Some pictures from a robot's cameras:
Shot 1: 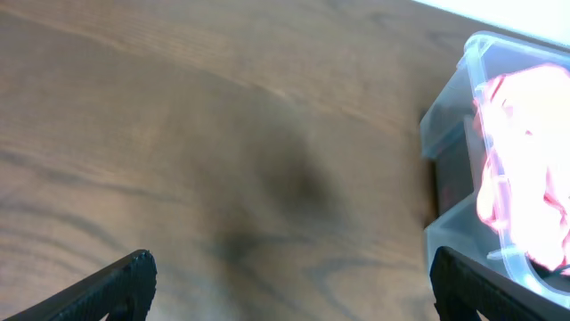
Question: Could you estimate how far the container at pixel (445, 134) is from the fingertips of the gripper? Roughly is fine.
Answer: About 31 centimeters

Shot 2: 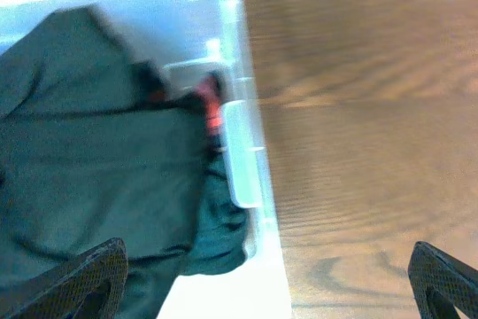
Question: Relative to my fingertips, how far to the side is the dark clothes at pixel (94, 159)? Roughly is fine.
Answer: Left 14 centimeters

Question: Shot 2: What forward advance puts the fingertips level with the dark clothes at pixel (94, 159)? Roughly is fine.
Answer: About 13 centimeters

